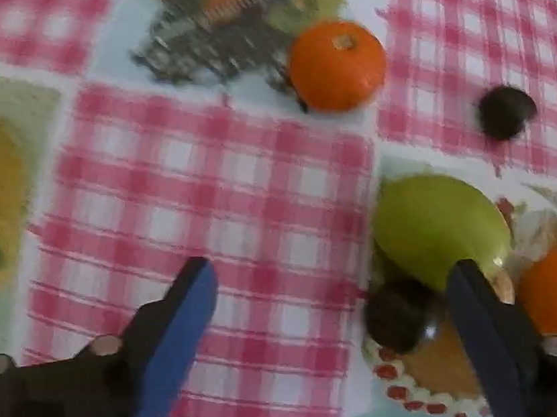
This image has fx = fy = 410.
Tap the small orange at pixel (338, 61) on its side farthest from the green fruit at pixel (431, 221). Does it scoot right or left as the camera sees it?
right
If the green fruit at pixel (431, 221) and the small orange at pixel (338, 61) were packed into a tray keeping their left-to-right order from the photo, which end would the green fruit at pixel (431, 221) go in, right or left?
right
